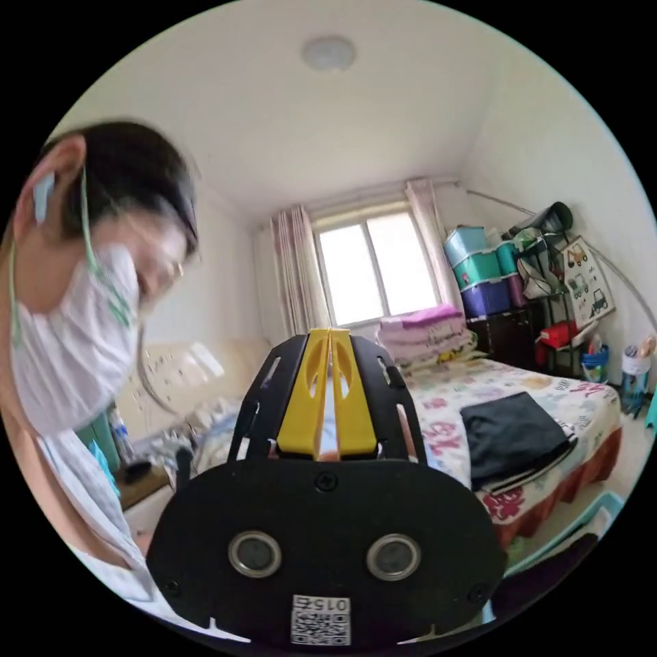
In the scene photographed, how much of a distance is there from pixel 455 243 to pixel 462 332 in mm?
1040

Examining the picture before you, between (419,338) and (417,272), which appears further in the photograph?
(417,272)

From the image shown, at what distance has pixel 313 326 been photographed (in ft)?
7.782

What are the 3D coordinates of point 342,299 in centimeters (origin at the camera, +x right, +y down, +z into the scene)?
(18.1, -47.3, 269.1)

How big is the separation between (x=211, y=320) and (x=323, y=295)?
1.388 meters

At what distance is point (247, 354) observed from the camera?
2.103 m

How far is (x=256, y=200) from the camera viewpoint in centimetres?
225.3

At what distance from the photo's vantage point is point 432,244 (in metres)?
2.070

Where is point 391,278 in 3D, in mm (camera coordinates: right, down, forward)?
(853, -759, 2538)

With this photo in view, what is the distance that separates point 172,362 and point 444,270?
286.2 centimetres

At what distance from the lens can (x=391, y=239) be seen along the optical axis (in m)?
2.542

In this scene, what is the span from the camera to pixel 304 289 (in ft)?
8.056

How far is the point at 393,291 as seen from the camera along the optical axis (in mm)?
2528

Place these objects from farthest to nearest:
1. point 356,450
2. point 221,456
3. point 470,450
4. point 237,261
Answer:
point 237,261 → point 221,456 → point 470,450 → point 356,450

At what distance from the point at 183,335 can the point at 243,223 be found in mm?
2135

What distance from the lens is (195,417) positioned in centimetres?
90.0

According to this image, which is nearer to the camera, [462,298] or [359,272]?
[462,298]

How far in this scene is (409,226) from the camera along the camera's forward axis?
2464 mm

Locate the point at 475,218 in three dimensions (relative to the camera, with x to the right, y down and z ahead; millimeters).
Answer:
(2074, -1615, 1975)

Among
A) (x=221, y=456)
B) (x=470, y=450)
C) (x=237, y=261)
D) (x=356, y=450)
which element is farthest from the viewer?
(x=237, y=261)

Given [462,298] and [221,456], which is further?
[462,298]

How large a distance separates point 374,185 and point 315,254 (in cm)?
141.1

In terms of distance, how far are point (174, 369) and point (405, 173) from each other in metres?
3.480
